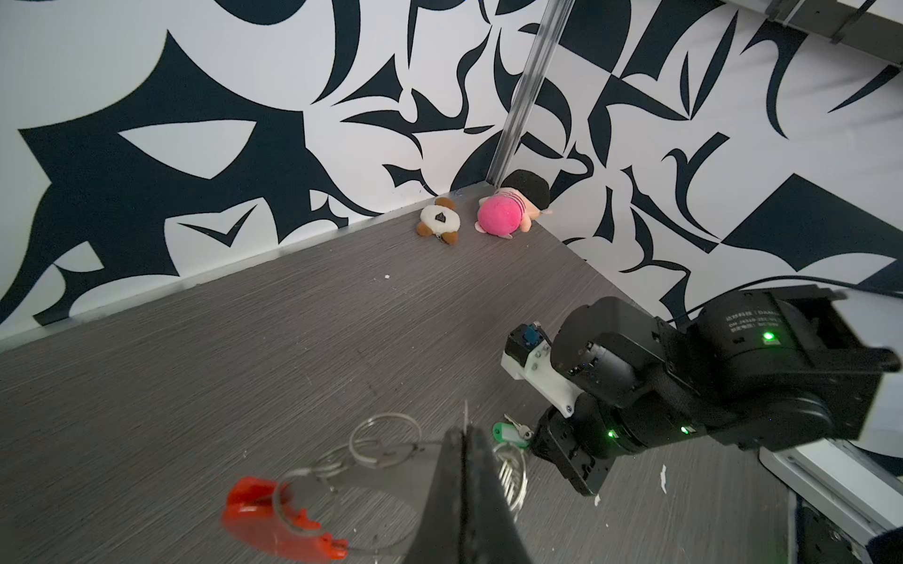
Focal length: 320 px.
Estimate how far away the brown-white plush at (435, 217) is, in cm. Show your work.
True span ≈ 7.5 cm
Opposite edges: (421, 213), (459, 224)
Apparent span = √((459 − 421)² + (224 − 213)²) = 40 px
Depth = focal length × true span ÷ apparent span = 320 × 7.5 ÷ 40 = 60.0 cm
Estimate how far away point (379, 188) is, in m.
0.584
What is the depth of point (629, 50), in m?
0.568
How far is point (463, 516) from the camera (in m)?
0.069
